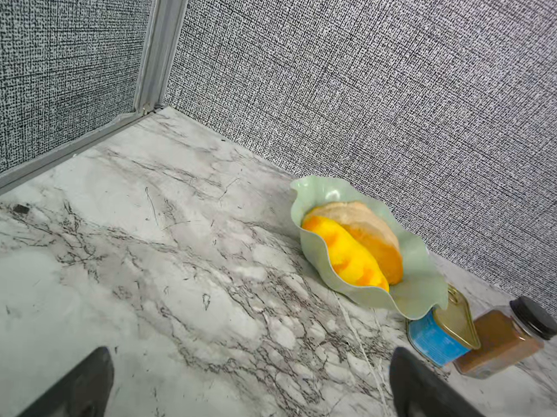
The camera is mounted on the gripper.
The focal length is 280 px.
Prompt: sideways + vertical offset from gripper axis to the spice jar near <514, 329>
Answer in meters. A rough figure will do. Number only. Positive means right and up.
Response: 0.29, -0.16

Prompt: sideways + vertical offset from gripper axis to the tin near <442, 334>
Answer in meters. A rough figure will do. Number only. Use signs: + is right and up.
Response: 0.22, -0.18

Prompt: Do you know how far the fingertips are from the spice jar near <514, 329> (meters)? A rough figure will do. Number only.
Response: 0.37

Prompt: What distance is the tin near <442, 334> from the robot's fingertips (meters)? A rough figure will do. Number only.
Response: 0.32

